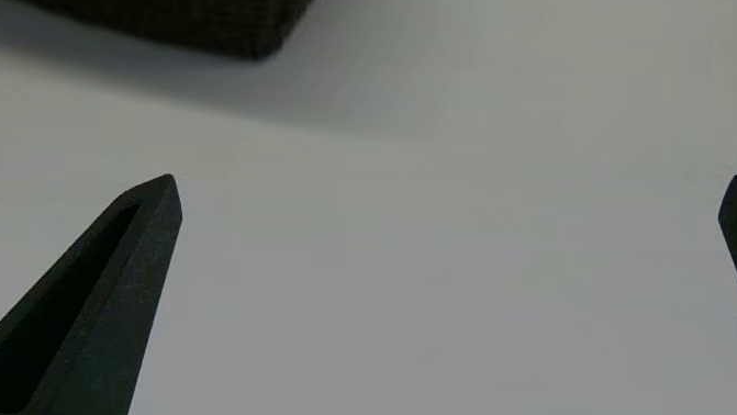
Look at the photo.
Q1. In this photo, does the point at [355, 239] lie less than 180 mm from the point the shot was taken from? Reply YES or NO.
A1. NO.

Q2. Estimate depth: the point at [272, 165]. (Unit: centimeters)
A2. Around 36.7 cm.

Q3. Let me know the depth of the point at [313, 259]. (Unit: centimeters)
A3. Around 32.0 cm.

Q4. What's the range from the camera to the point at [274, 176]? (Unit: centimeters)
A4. Around 36.0 cm.

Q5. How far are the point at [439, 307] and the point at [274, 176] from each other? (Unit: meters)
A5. Around 0.109 m.

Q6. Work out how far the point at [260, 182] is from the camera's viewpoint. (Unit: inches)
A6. Around 13.9 in.

